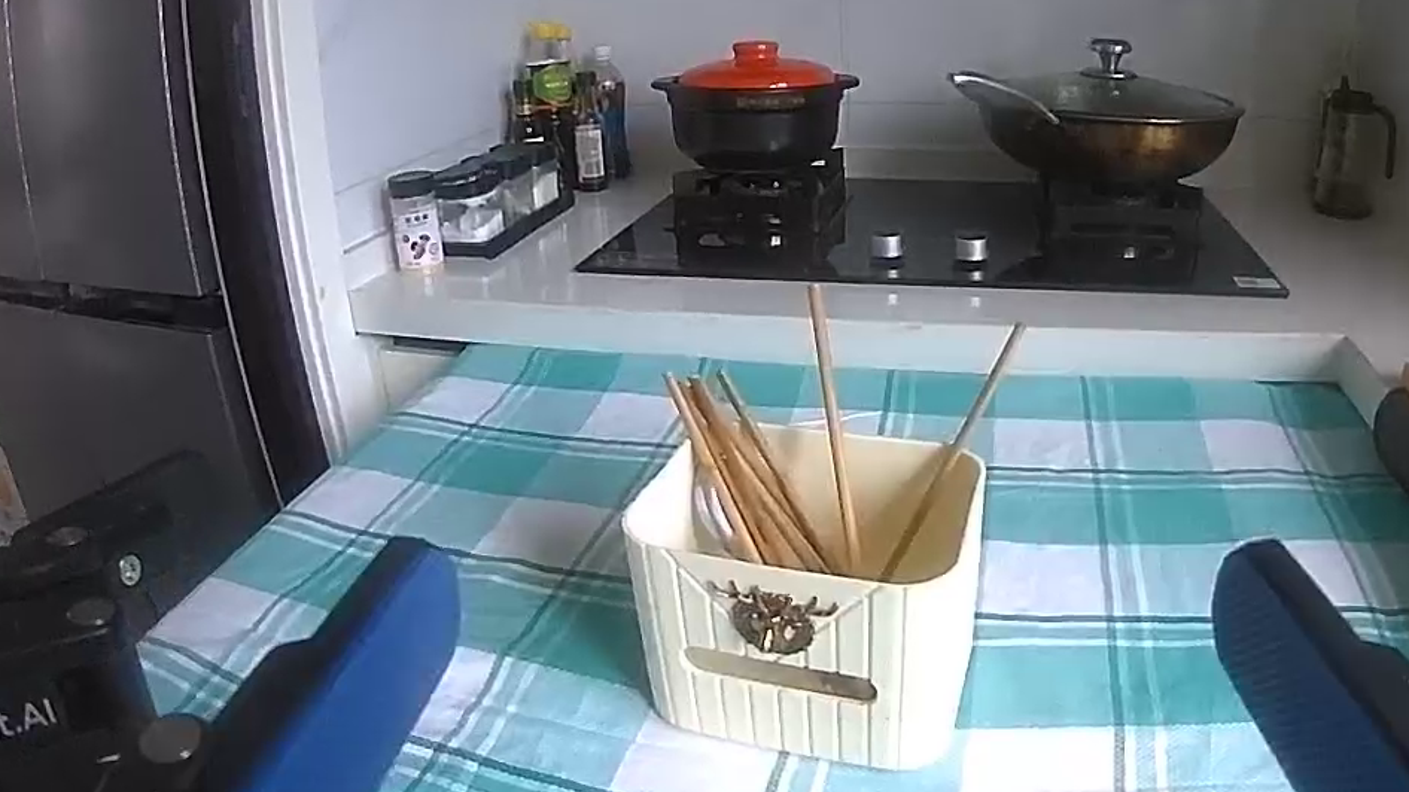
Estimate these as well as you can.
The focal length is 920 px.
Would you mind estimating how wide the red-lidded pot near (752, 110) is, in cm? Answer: 20.3
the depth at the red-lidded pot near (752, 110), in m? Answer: 1.037
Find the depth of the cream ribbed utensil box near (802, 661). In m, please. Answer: 0.397
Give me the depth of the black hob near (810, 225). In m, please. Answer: 1.069
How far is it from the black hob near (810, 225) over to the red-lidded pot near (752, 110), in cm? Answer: 15.0
